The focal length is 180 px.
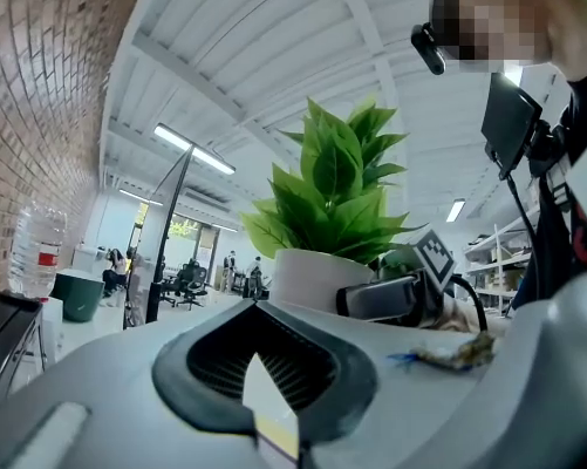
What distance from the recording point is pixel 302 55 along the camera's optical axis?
1.049 m

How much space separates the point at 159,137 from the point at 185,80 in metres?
1.592

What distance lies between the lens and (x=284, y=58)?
3.514 ft

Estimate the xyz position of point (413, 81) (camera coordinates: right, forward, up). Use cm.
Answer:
(116.3, 111.9, 134.2)

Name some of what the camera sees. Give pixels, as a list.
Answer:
- pot [308,277]

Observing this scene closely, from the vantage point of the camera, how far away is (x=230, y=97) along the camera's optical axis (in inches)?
58.74

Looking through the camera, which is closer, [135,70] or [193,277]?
[135,70]

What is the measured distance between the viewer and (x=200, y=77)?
3.829ft

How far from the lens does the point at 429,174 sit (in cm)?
251.7

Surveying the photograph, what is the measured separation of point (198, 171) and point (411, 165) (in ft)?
12.138

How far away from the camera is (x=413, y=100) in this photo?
131.7cm

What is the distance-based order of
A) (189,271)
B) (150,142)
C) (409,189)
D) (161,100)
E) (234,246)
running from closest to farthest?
(161,100) → (150,142) → (409,189) → (189,271) → (234,246)

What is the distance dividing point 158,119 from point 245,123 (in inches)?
55.81

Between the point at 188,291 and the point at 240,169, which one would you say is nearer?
the point at 240,169

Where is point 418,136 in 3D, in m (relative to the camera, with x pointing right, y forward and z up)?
(1.614, 1.793, 1.158)

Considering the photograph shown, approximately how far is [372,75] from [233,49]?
125.6cm

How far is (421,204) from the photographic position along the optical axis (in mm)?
3670

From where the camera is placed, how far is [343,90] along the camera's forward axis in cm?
136.4
